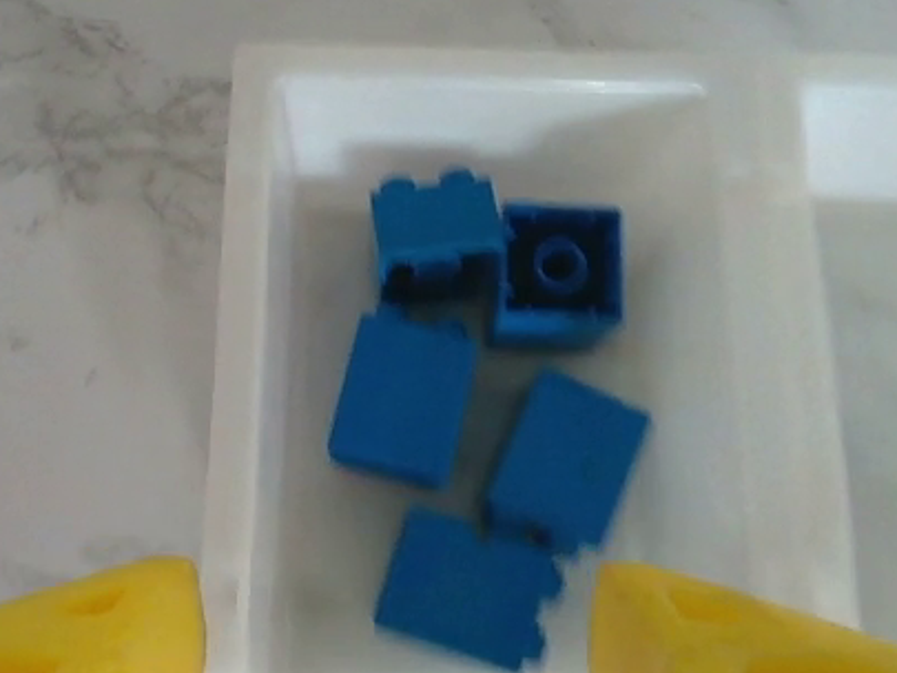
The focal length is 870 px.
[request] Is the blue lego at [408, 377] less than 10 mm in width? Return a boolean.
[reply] false
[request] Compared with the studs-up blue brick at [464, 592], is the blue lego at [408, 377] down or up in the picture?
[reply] up
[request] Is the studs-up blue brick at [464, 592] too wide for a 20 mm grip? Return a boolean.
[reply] true
